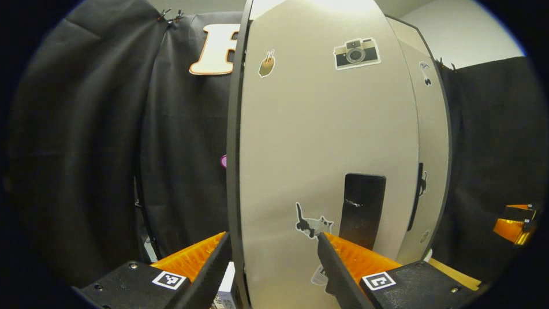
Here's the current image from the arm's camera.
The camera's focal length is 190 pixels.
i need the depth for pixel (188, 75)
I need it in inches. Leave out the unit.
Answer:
24.4
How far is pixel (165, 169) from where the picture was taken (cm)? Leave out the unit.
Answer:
62.3
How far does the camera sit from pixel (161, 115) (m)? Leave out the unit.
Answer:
0.607
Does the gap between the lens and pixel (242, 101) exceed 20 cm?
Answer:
yep
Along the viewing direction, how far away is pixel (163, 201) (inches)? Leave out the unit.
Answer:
24.2
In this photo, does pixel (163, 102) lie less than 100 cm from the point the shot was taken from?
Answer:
yep
